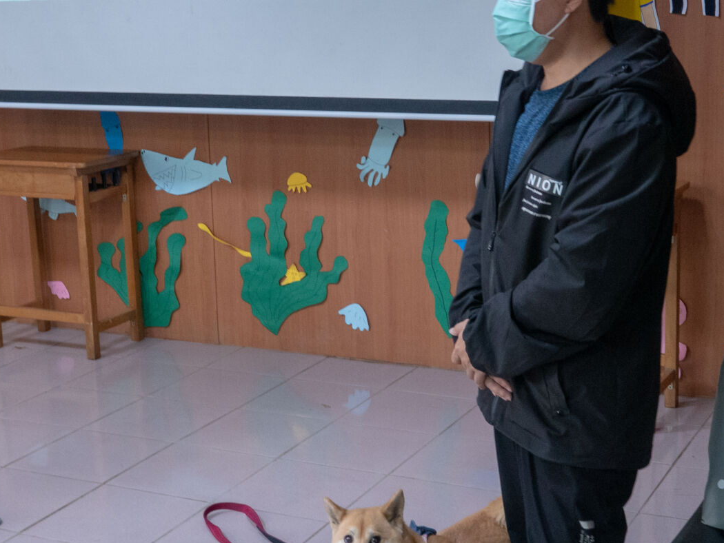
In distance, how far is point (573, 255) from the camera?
1.81m

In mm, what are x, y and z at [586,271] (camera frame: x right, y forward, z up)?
(347, 1806, 1)

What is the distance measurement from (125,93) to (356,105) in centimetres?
98

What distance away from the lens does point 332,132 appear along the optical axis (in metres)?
4.36

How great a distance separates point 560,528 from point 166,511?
161cm

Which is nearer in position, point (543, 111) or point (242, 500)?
point (543, 111)

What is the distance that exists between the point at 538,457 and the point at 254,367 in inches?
103

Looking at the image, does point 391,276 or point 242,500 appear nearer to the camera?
point 242,500

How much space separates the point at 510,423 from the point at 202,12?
2.66 meters

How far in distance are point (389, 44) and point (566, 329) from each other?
90.0 inches

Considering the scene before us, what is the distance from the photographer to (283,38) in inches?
162

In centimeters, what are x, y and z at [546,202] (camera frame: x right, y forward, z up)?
(30, 190, 11)

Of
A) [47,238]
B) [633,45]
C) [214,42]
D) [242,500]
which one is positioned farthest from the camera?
[47,238]

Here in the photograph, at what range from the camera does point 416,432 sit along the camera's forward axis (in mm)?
3787

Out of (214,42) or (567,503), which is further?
(214,42)

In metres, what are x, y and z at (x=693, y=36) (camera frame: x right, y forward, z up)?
(1.06, 3.71, 0.75)

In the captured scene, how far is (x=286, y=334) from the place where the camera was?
4.65 metres

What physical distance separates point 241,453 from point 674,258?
1537 mm

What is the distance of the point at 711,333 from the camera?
3918mm

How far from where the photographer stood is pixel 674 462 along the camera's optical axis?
11.4 feet

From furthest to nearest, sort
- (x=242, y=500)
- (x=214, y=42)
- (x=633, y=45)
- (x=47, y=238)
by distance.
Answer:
1. (x=47, y=238)
2. (x=214, y=42)
3. (x=242, y=500)
4. (x=633, y=45)

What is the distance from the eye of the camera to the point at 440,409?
3.98 m

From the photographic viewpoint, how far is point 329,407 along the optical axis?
4039 millimetres
